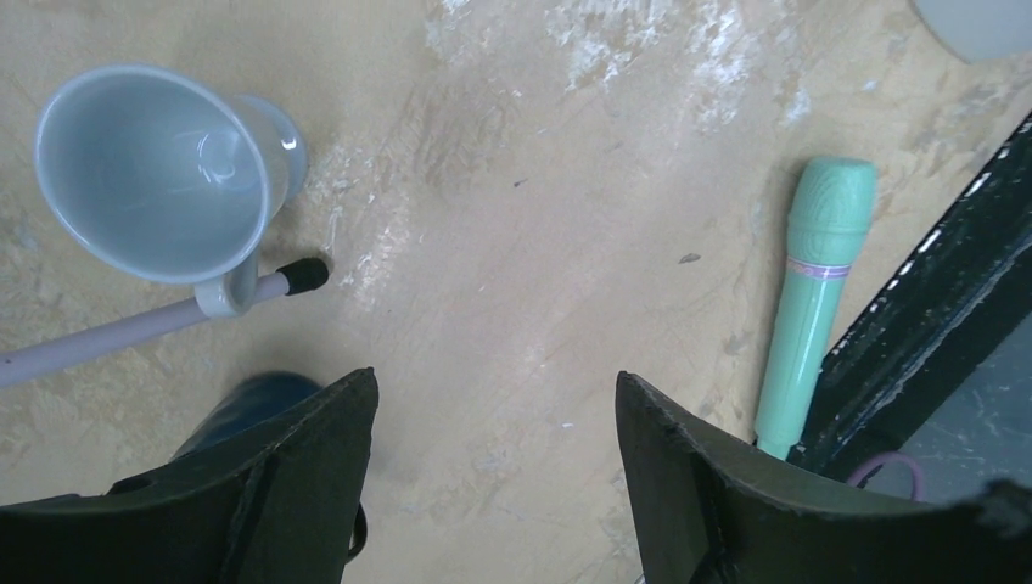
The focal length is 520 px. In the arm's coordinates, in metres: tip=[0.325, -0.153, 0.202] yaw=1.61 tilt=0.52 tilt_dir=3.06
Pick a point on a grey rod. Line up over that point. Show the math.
Grey rod: pixel (135, 331)
Where the gripper would land: (486, 239)
Offset right in the picture ≈ -0.165 m
Offset up in the picture ≈ -0.024 m
Picture right, in the arm's axes = (cos(yaw), sin(yaw)) = (cos(1.61), sin(1.61)) = (-0.039, 0.999)
Picture up, in the arm's axes = (-sin(yaw), cos(yaw)) = (-0.999, -0.039)
Move = offset right × picture right + offset up × picture up = -0.165 × (-0.039, 0.999) + (-0.024) × (-0.999, -0.039) = (0.030, -0.164) m
Goal = tip + move = (0.325, -0.153) + (0.030, -0.164) = (0.355, -0.317) m
Distance to move = √(0.030² + (-0.164)²) = 0.167 m
Lined up already (within 0.02 m)? 0.167 ≥ 0.02, so no
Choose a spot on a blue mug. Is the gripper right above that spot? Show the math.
Blue mug: pixel (263, 398)
Where the gripper would land: (486, 239)
Offset right in the picture ≈ -0.135 m
Offset up in the picture ≈ -0.088 m
Picture right, in the arm's axes = (cos(yaw), sin(yaw)) = (cos(1.61), sin(1.61)) = (-0.039, 0.999)
Picture up, in the arm's axes = (-sin(yaw), cos(yaw)) = (-0.999, -0.039)
Move = offset right × picture right + offset up × picture up = -0.135 × (-0.039, 0.999) + (-0.088) × (-0.999, -0.039) = (0.093, -0.131) m
Goal = tip + move = (0.325, -0.153) + (0.093, -0.131) = (0.418, -0.284) m
Distance to move = √(0.093² + (-0.131)²) = 0.161 m
Lined up (within 0.02 m)? 0.161 ≥ 0.02, so no
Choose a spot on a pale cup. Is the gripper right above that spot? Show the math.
Pale cup: pixel (146, 172)
Where the gripper would land: (486, 239)
Offset right in the picture ≈ -0.155 m
Offset up in the picture ≈ 0.047 m
Picture right, in the arm's axes = (cos(yaw), sin(yaw)) = (cos(1.61), sin(1.61)) = (-0.039, 0.999)
Picture up, in the arm's axes = (-sin(yaw), cos(yaw)) = (-0.999, -0.039)
Move = offset right × picture right + offset up × picture up = -0.155 × (-0.039, 0.999) + 0.047 × (-0.999, -0.039) = (-0.041, -0.157) m
Goal = tip + move = (0.325, -0.153) + (-0.041, -0.157) = (0.284, -0.310) m
Distance to move = √((-0.041)² + (-0.157)²) = 0.162 m
Lined up (within 0.02 m)? 0.162 ≥ 0.02, so no
